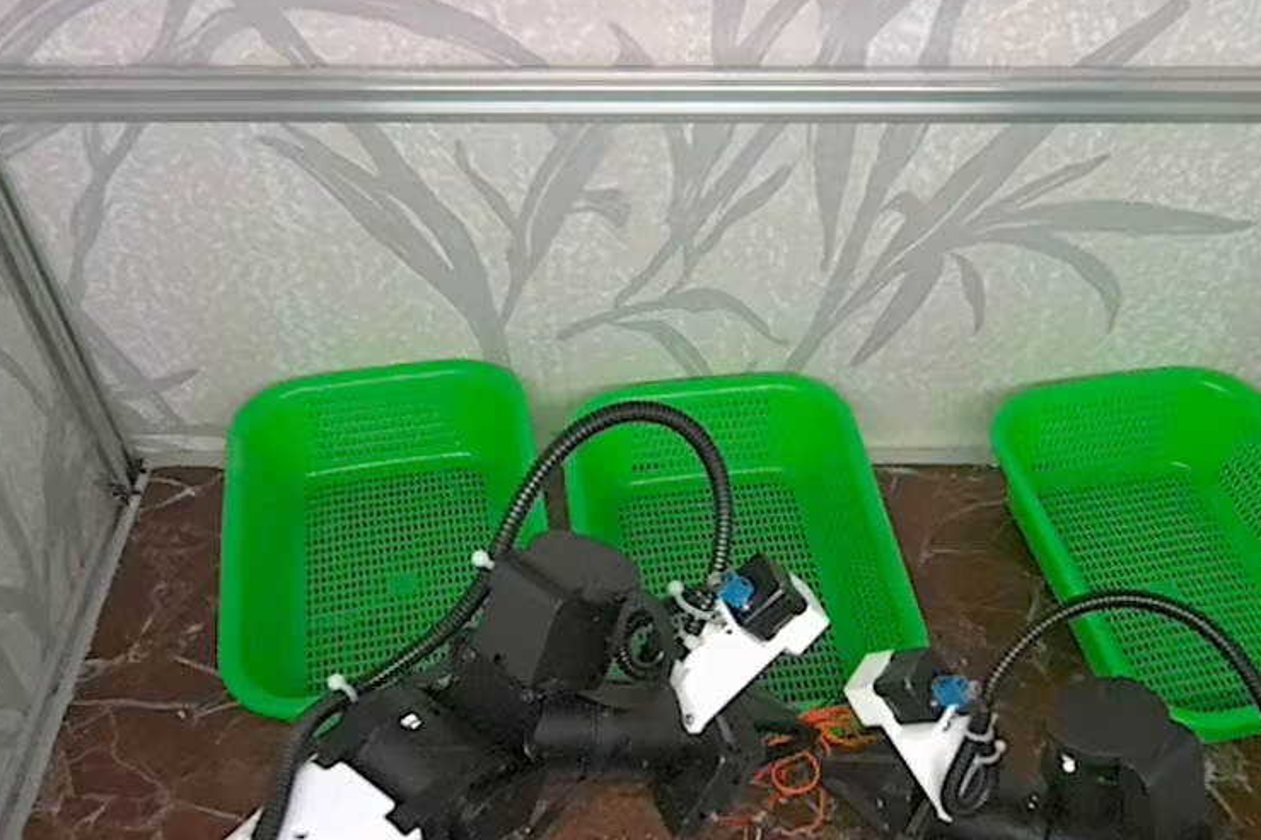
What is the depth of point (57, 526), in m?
1.182
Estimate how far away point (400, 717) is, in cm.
56.3
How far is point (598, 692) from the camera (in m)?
0.619
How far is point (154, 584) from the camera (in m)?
1.149
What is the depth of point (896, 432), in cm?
125.8
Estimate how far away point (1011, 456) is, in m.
1.112
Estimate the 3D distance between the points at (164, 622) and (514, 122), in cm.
53.0
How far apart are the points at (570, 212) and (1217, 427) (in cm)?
63.1
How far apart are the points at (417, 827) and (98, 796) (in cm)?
60.0
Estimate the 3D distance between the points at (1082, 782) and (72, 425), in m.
0.991
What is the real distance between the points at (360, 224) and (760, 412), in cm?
39.5
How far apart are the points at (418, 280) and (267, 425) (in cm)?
20.7
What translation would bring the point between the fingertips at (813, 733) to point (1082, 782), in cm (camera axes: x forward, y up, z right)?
-12.3, -0.8, 11.4
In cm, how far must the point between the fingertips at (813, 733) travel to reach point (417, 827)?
27.4
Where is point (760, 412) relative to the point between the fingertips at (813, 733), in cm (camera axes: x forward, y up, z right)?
45.8, 24.2, 0.5
